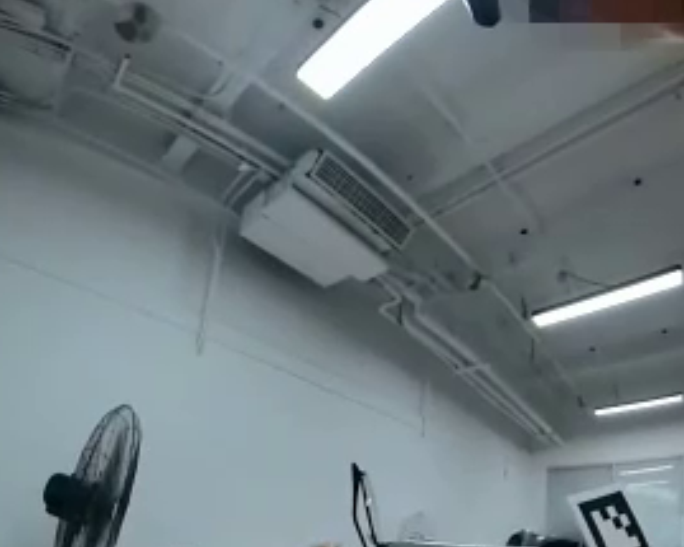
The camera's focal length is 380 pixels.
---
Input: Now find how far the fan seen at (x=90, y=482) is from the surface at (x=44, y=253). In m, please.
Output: roughly 1.38m
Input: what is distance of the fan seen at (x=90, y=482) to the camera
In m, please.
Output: roughly 1.00m
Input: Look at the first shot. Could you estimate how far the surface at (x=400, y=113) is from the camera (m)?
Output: roughly 2.66m
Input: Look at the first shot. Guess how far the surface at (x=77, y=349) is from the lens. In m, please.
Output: roughly 1.65m
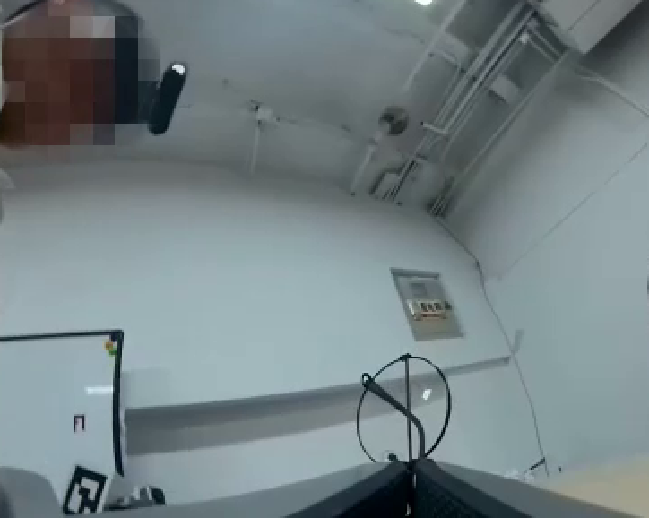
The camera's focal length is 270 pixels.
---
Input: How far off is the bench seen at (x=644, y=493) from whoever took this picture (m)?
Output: roughly 0.19m
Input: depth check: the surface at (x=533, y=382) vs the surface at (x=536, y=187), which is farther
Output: the surface at (x=536, y=187)
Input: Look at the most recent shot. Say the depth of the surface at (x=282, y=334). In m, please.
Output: roughly 1.28m
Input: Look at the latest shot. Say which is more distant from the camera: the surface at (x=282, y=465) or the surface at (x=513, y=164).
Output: the surface at (x=513, y=164)
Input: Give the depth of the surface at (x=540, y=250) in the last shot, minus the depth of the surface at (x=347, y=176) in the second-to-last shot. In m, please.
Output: -0.87m
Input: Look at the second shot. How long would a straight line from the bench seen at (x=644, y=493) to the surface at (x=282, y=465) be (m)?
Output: roughly 1.32m
